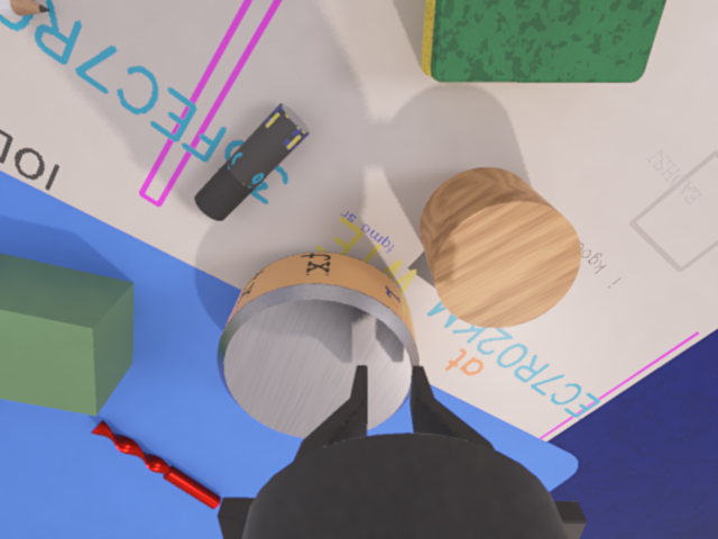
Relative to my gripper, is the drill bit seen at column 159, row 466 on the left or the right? Left.
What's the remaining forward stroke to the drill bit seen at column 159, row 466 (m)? 0.044 m.
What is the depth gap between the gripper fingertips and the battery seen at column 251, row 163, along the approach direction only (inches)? 1.2 in.
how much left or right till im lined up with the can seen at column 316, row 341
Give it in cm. 2.8 cm left.
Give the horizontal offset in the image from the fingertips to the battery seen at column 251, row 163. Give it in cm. 5.0 cm left.
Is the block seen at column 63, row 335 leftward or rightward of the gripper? Left.
